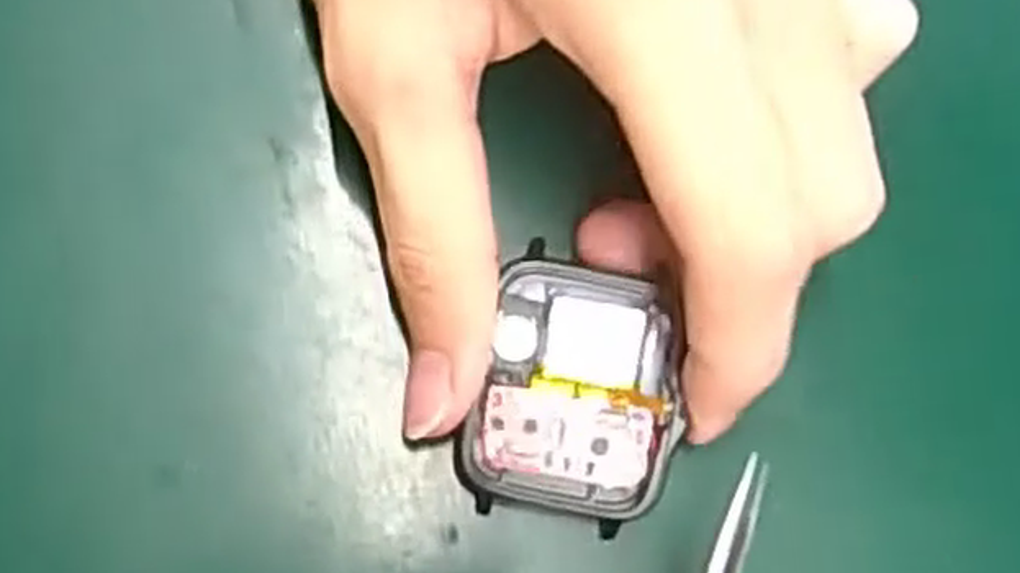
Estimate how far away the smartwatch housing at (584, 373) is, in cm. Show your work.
Edge pixels: (618, 273), (554, 515)
Real size ≈ 4.5 cm
Apparent size = √((618 − 554)² + (515 − 273)²) = 250 px
Focal length ≈ 1230 px
Depth = focal length × real size / apparent size = 1230 × 4.5 / 250 = 22.1 cm
